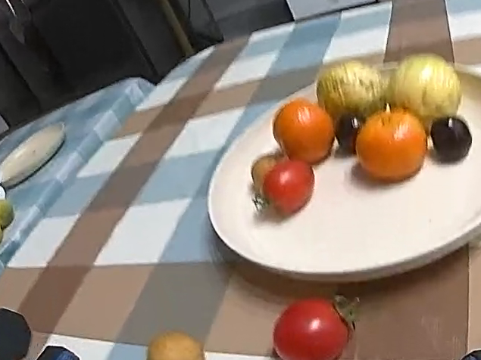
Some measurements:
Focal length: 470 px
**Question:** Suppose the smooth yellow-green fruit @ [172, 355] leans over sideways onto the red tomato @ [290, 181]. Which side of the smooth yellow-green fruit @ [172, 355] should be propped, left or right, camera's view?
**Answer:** Right.

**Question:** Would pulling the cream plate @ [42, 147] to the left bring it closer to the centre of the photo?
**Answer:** No.

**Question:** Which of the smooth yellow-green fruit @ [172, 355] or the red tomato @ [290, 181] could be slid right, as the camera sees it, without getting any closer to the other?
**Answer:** The red tomato.

